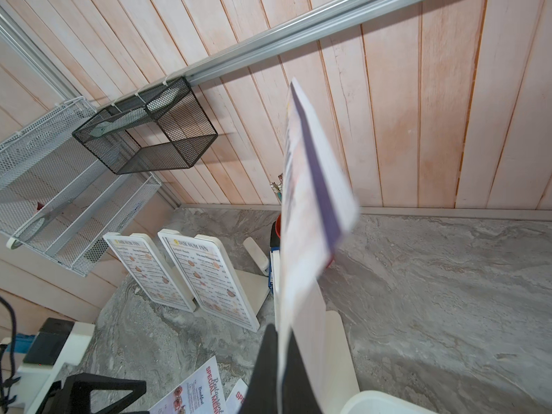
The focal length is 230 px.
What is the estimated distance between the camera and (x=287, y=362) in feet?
0.234

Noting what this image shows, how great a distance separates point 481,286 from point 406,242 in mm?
127

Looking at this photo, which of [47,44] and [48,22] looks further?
[47,44]

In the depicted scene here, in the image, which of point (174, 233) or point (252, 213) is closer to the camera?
point (174, 233)

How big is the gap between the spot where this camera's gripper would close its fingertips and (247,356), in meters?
0.428

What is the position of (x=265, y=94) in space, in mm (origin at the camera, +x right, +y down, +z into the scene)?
(-21, -217, 476)

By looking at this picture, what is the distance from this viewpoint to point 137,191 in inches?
29.64

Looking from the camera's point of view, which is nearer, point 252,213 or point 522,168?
point 522,168

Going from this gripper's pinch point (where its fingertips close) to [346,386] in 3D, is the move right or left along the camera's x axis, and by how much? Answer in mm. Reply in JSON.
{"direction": "right", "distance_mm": 107}

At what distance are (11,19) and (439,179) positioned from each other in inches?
41.95

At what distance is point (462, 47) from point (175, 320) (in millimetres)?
740

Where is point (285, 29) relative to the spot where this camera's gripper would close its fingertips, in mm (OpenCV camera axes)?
(12, -292, 240)

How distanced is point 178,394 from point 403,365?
1.394 ft

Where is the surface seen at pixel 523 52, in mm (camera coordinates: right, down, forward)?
(309, -180, 281)

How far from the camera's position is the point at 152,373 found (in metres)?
0.521

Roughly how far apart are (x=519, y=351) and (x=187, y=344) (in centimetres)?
58.0

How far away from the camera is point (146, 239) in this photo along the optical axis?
1.538ft

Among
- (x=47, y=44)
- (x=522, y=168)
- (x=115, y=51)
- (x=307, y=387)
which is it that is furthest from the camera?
(x=47, y=44)

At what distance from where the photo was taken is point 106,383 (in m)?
0.291

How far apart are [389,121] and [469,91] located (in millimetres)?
113

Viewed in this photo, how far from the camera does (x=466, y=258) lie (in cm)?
39.8

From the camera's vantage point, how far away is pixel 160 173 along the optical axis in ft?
2.876

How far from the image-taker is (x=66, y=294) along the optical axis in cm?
69.5

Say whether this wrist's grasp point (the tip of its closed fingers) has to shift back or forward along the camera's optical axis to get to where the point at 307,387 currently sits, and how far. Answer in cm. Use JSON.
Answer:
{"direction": "back", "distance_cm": 3.3}

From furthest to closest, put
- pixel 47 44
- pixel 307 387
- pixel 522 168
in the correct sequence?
pixel 47 44
pixel 522 168
pixel 307 387

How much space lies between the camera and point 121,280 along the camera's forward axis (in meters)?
0.818

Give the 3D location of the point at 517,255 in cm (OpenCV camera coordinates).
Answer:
(39.3, 7.4, 37.0)
